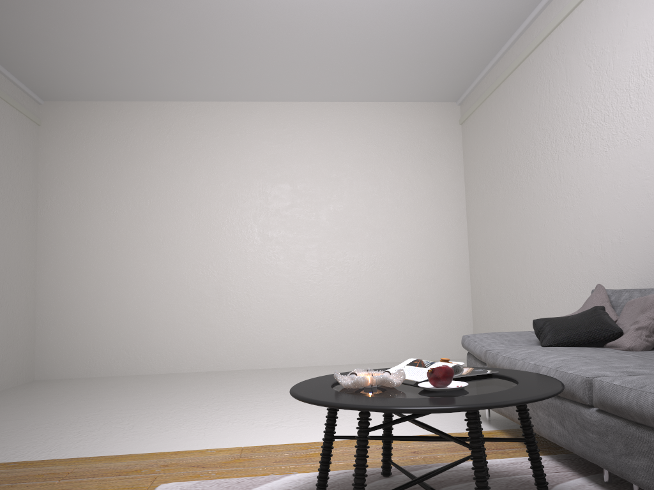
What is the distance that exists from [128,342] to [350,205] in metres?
3.03

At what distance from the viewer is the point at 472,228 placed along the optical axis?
22.5 feet

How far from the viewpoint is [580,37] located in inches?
169

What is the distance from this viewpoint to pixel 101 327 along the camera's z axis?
21.1 feet

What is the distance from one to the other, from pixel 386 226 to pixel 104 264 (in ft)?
10.9

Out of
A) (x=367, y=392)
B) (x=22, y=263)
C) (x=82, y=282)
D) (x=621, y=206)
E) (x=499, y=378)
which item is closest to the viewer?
(x=367, y=392)

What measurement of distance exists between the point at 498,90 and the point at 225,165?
3234mm

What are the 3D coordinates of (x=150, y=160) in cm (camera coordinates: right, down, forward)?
(-236, -101, 669)

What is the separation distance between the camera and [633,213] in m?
3.68

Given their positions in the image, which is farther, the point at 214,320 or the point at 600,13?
the point at 214,320

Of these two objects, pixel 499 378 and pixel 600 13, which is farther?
pixel 600 13

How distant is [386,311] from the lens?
6.83 meters

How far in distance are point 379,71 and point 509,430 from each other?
4240mm

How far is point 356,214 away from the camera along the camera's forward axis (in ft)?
22.6

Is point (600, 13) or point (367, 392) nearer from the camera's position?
point (367, 392)

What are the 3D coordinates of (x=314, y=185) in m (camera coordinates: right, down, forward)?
(-0.43, -0.73, 6.88)

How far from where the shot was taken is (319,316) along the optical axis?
22.1 ft

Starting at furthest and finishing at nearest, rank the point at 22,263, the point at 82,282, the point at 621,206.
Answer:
1. the point at 82,282
2. the point at 22,263
3. the point at 621,206

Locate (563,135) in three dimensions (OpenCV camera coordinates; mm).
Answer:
(1729, -890, 4573)

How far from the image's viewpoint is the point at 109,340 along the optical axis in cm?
644

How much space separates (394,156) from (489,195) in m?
1.38

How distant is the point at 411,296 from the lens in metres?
6.88

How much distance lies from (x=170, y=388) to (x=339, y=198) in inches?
116
